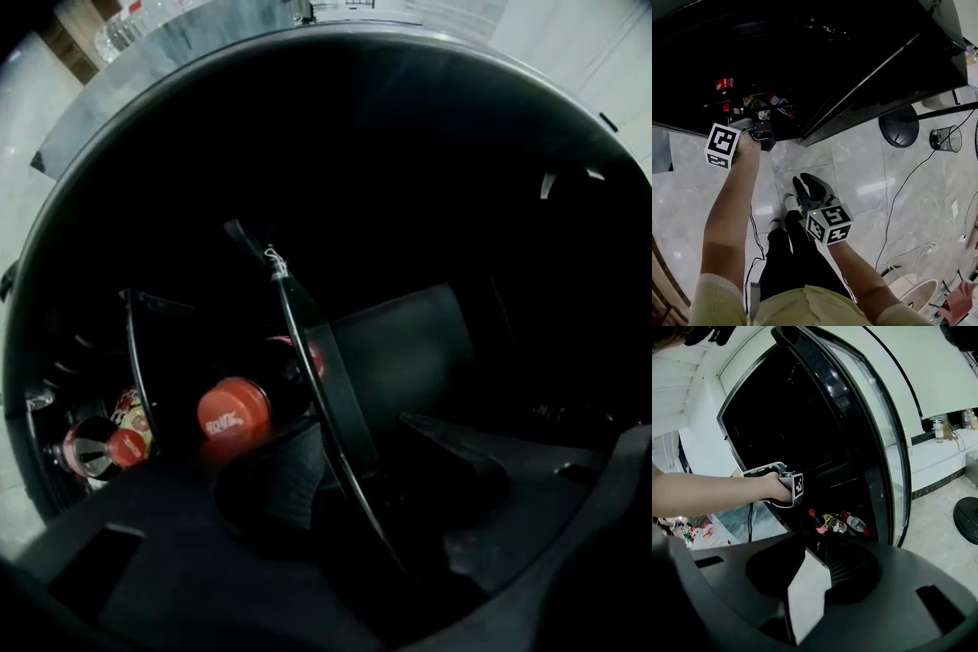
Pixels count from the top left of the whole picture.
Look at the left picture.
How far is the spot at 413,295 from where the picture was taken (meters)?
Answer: 0.32 meters
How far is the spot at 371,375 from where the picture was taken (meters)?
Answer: 0.32 meters
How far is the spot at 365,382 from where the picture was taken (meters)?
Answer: 0.32 meters
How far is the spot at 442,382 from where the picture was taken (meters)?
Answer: 0.30 meters
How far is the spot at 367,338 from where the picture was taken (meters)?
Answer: 0.32 meters
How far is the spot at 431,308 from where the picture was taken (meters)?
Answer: 0.31 meters
